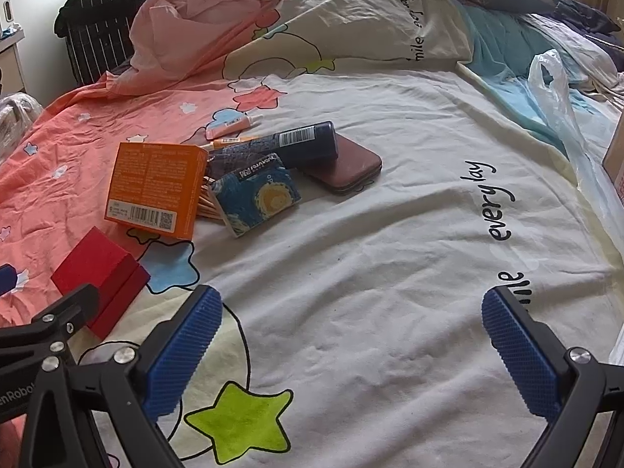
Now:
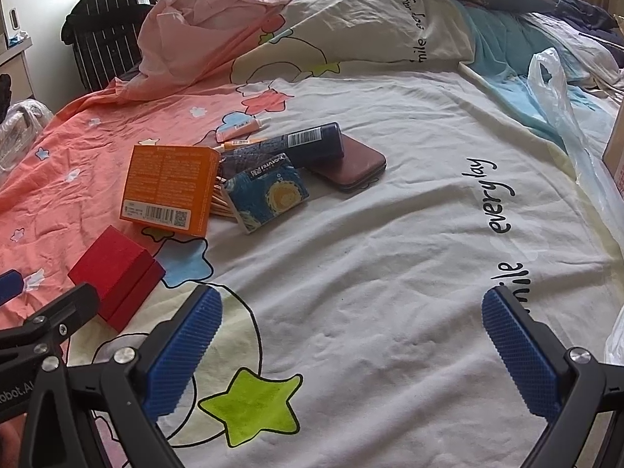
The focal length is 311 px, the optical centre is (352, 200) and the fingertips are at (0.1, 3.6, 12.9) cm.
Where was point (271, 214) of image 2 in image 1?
[261, 217]
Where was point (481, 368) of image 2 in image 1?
[480, 383]
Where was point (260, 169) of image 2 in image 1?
[250, 170]
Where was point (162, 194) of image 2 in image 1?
[148, 194]
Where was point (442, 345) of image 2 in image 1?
[440, 360]
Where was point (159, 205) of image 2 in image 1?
[145, 206]
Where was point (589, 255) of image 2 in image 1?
[590, 264]
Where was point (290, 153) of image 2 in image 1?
[282, 153]
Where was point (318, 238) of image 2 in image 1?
[310, 244]
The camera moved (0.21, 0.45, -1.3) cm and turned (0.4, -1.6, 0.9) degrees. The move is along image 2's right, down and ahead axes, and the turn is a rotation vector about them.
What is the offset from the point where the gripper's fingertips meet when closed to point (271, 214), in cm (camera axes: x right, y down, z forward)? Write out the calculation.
In image 1: (261, 217)
Lens distortion: small
Corrected for the turn = (261, 217) rotated by (-0.4, 1.6, -0.9) degrees = (271, 220)
Shift in y = 220 - 214 = 6 px, too small to triangulate
Estimated depth ≈ 24.7 cm
Right of the camera ≈ -6.6 cm
Down from the camera ≈ 1.1 cm
From the fingertips = (right, down, depth) - fingertips = (-6.6, 1.1, 24.7) - (0.1, 3.6, 12.9) = (-6.7, -2.5, 11.8) cm
Would the fingertips close on that exact spot? no
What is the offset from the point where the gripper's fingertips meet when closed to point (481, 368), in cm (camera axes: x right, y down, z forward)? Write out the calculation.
In image 1: (480, 383)
Lens distortion: too large to triangulate
Estimated depth ≈ 16.0 cm
Right of the camera ≈ 8.0 cm
Down from the camera ≈ 10.3 cm
From the fingertips = (right, down, depth) - fingertips = (8.0, 10.3, 16.0) - (0.1, 3.6, 12.9) = (7.9, 6.7, 3.1) cm
Would the fingertips close on that exact spot? no
